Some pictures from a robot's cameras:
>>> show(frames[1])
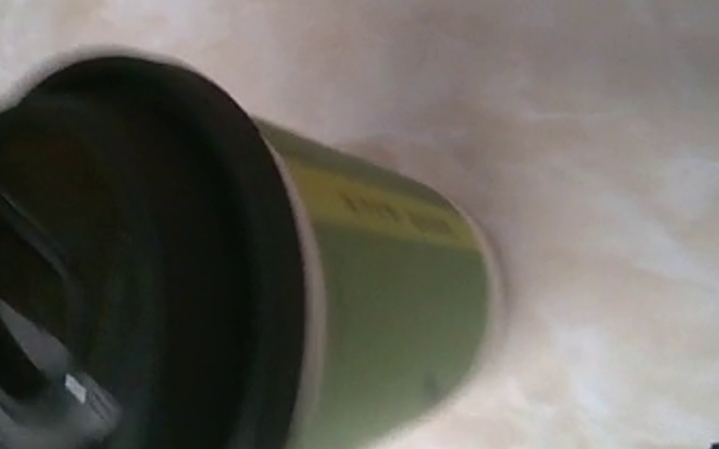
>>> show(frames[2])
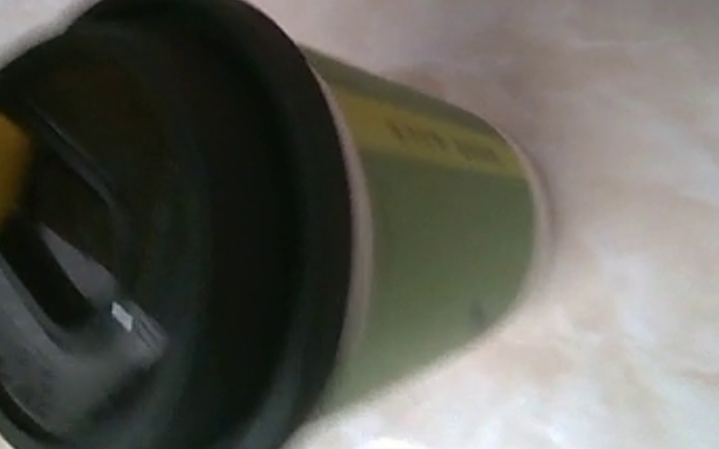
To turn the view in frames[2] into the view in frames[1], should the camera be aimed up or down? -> Up.
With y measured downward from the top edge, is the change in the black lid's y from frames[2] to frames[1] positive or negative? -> Positive.
